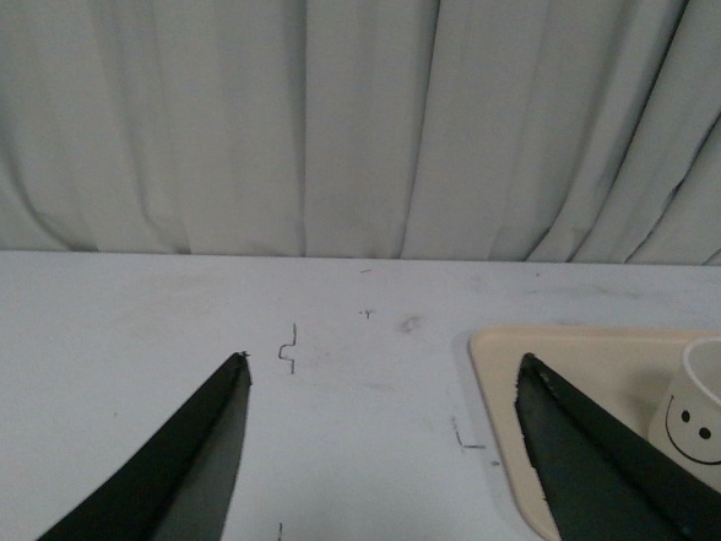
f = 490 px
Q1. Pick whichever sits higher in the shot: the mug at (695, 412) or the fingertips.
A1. The fingertips

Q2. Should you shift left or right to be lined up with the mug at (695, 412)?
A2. Right

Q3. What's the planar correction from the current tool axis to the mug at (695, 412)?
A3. Right 0.239 m and down 0.186 m

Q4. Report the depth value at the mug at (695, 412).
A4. 0.326 m

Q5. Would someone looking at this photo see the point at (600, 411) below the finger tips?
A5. Yes

